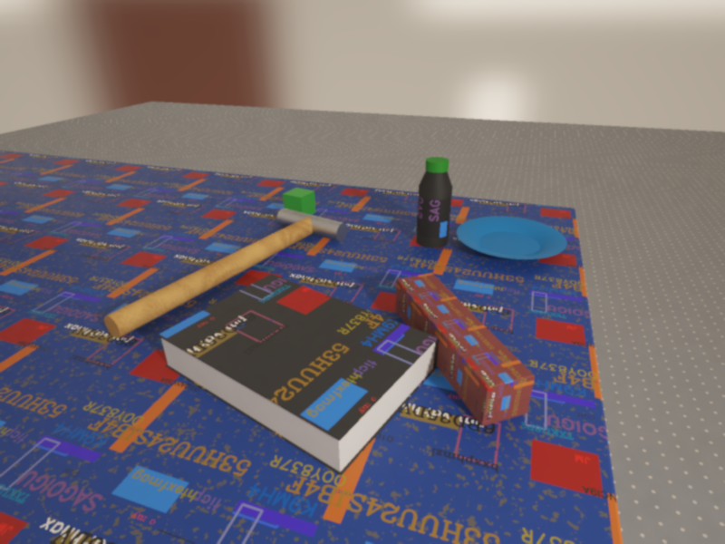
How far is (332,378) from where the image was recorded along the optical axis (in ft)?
1.190

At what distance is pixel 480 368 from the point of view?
0.364 meters

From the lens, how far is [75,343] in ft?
1.518

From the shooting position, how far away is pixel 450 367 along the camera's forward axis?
0.400m

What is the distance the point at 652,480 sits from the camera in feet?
3.433

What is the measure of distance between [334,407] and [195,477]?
10.6cm

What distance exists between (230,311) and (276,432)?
0.446ft

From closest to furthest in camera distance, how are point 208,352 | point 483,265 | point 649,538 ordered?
1. point 208,352
2. point 483,265
3. point 649,538

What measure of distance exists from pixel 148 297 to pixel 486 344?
339mm

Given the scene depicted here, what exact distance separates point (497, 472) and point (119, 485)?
0.259m

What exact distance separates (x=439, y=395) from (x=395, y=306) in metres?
0.141

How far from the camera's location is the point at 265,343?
0.403m

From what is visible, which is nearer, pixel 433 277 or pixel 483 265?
pixel 433 277

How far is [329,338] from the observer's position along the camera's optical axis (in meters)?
0.408

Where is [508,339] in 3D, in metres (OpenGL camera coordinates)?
(0.143, -0.066, -0.463)

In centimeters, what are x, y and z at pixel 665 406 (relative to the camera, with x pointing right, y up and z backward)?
(79.7, -35.4, -124.3)

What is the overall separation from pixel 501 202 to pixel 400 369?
0.518 m

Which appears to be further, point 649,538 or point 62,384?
point 649,538

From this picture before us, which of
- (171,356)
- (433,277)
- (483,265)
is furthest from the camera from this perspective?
(483,265)

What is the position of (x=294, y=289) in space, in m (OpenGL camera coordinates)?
(-0.070, -0.018, -0.482)

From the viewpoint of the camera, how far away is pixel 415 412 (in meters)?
0.378

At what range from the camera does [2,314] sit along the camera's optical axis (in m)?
0.510

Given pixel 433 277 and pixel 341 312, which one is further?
pixel 433 277
